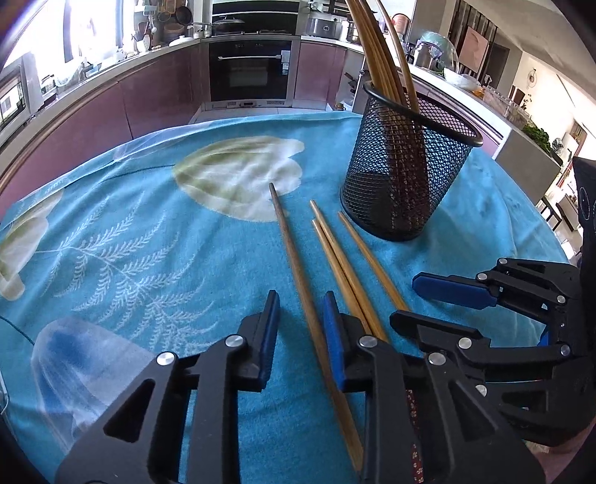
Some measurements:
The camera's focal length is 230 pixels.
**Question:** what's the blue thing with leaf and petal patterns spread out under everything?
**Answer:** it's a tablecloth with a floral print.

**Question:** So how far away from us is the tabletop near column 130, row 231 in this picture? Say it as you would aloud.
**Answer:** six inches

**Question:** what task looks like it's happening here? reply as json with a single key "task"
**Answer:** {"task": "picking up chopsticks from the table and putting them in a mesh cup"}

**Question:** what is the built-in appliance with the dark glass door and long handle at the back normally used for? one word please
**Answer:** baking

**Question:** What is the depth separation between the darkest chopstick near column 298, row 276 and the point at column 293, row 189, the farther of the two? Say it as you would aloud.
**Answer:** two inches

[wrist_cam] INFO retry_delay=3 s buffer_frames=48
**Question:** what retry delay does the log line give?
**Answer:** the retry delay is 3 s.

